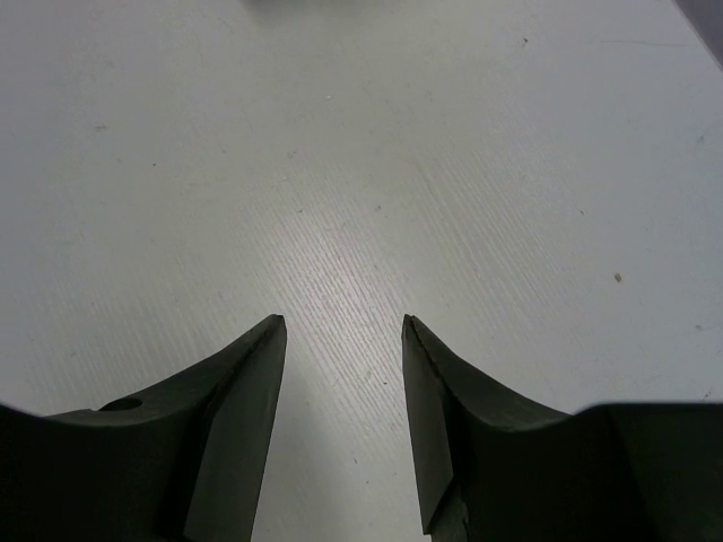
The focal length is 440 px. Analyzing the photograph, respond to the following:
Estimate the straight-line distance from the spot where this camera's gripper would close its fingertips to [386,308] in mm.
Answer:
143

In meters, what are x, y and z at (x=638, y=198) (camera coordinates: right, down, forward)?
(0.220, -0.063, 0.348)

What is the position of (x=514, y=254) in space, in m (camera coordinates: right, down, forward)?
(0.109, -0.017, 0.316)

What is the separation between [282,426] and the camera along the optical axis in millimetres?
262

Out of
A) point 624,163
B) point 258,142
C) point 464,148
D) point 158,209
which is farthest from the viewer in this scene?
point 624,163

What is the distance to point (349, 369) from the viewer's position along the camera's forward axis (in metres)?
0.277

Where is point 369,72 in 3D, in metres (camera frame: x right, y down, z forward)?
(0.006, -0.154, 0.330)

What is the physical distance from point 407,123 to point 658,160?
0.703ft

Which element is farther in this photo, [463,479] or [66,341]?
[66,341]

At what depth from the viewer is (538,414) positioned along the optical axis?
7.1 centimetres

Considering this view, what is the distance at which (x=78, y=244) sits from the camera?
0.265m

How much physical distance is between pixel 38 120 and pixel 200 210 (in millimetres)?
117

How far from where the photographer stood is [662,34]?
0.395 meters

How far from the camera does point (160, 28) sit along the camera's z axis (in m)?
0.308

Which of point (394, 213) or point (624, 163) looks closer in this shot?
point (394, 213)

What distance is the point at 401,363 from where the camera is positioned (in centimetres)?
28.3

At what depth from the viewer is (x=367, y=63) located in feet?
1.088

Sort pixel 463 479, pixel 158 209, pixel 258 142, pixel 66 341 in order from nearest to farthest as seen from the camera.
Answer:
pixel 463 479
pixel 66 341
pixel 158 209
pixel 258 142

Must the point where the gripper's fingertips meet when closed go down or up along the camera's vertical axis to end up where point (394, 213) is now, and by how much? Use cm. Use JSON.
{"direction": "up", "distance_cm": 6.1}

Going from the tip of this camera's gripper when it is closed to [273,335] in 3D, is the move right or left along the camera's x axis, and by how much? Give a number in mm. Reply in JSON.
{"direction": "left", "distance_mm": 19}

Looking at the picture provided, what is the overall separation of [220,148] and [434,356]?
0.804 feet

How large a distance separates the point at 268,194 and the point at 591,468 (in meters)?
0.280

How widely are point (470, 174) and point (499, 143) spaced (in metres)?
0.038

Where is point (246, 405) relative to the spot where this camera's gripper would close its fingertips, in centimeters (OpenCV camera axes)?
(-2.0, 1.2, -5.0)

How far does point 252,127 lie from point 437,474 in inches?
10.86

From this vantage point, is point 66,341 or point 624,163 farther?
point 624,163

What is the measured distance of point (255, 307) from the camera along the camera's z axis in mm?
275
